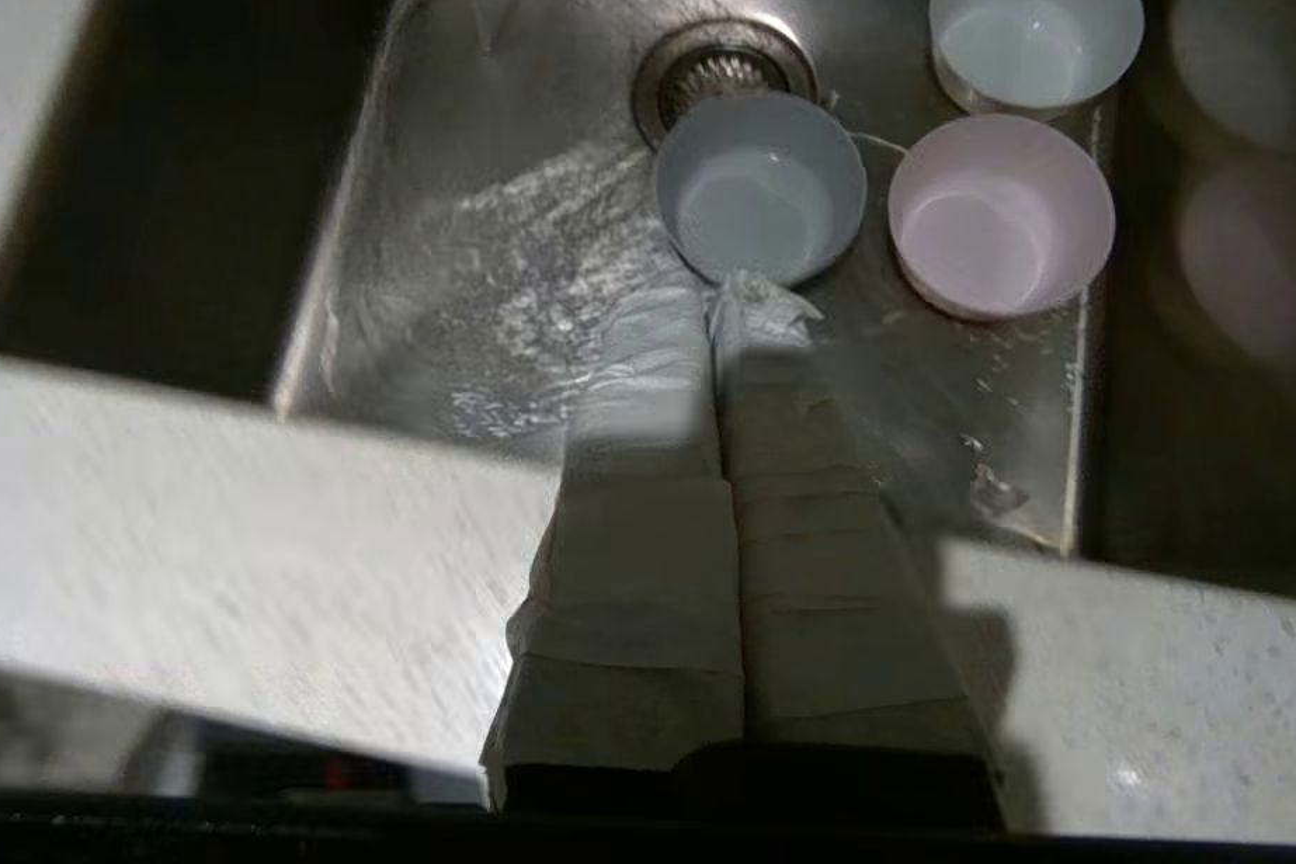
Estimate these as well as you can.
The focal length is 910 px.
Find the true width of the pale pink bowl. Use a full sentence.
Width-wise, the pale pink bowl comes in at 12.1 cm.
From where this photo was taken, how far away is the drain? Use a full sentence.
In this image, the depth of the drain is roughly 59.8 cm.
